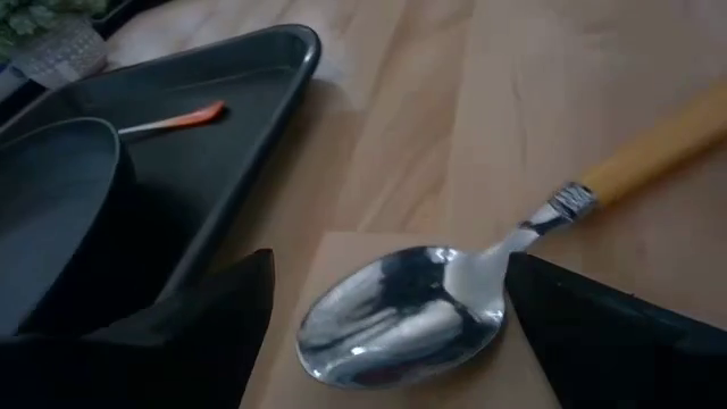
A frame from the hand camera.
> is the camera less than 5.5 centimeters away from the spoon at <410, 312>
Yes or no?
no
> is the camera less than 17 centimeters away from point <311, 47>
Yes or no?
no
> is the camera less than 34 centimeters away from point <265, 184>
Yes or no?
yes
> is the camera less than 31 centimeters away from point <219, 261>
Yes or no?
yes
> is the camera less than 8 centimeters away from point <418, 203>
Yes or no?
no
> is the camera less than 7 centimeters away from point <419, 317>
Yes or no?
no
